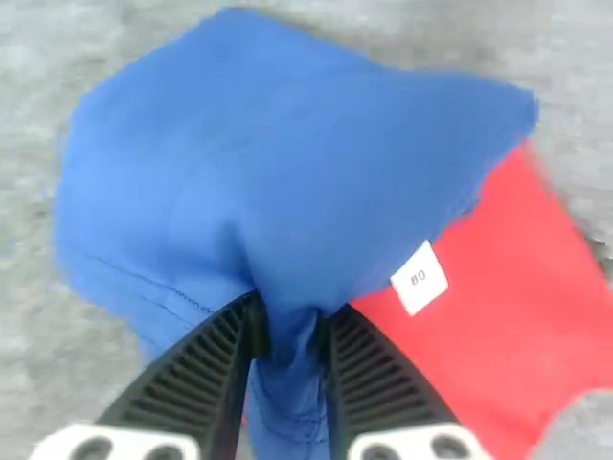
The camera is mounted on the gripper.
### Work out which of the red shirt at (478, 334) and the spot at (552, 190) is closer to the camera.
The red shirt at (478, 334).

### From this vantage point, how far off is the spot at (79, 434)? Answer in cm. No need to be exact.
7 cm.

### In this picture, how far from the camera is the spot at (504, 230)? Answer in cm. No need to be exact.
21 cm.

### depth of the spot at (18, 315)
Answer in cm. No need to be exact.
19 cm.

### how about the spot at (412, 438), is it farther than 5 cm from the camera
Yes.

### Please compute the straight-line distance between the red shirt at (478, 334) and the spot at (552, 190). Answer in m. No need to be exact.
0.10 m.

